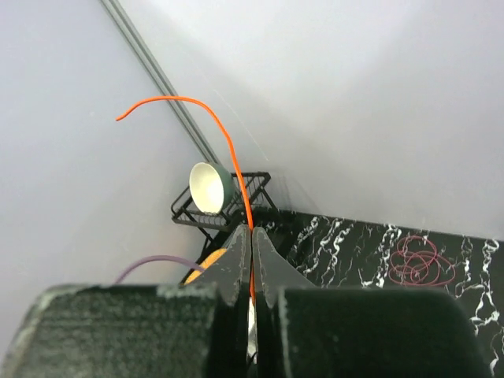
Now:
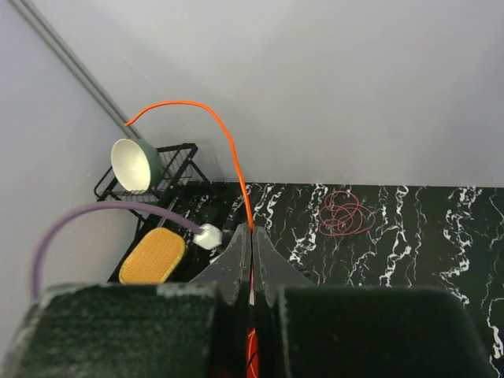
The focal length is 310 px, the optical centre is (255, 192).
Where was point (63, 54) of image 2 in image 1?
[161, 85]
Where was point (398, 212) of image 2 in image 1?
[485, 269]
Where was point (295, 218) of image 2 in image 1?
[363, 259]
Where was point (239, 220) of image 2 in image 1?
[303, 252]
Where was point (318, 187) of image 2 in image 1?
[391, 228]
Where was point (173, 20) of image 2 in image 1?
[262, 58]
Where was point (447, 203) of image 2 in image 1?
out of view
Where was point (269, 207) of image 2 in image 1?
[336, 243]
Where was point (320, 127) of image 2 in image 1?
[399, 168]
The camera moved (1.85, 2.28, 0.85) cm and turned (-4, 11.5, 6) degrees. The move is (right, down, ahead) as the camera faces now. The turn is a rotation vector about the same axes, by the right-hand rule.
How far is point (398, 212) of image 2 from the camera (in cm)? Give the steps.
In image 1: (485, 269)
Lens distortion: small
With the camera's turn undone = (485, 269) rotated by (4, -11.5, -6) degrees = (403, 221)
Disparity in y = 221 − 212 = 9 px, too small to triangulate
Depth by eye ≈ 74.4 cm
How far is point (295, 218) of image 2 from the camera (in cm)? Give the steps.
In image 1: (363, 259)
Lens distortion: small
With the camera's turn undone = (363, 259) rotated by (4, -11.5, -6) degrees = (301, 226)
Disparity in y = 226 − 218 = 8 px, too small to triangulate
Depth by eye ≈ 84.9 cm
